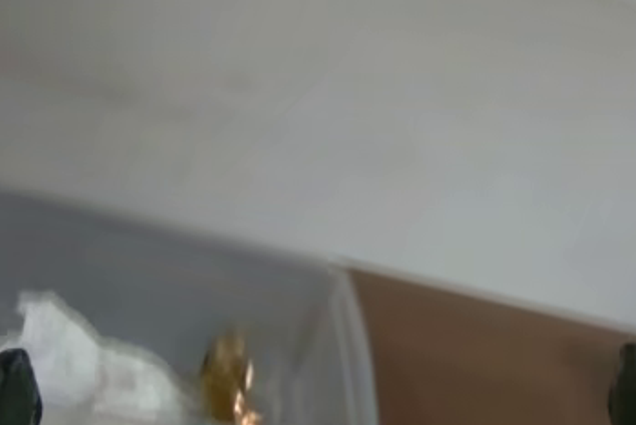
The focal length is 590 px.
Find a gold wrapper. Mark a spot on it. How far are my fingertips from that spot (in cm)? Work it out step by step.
Where the fingertips would meet: at (323, 379), depth ≈ 9.5 cm
Gold wrapper: at (225, 374), depth ≈ 38.0 cm
Forward = object depth − fingertip depth = 38.0 − 9.5 = 28.5 cm
Right of the fingertips ≈ -6.6 cm
Down from the fingertips ≈ 9.8 cm
Total distance = √(forward² + right² + down²) = √(28.5² + (-6.6)² + 9.8²) = 30.9 cm
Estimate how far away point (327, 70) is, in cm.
60.2
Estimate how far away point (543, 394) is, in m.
0.539
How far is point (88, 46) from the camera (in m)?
0.578
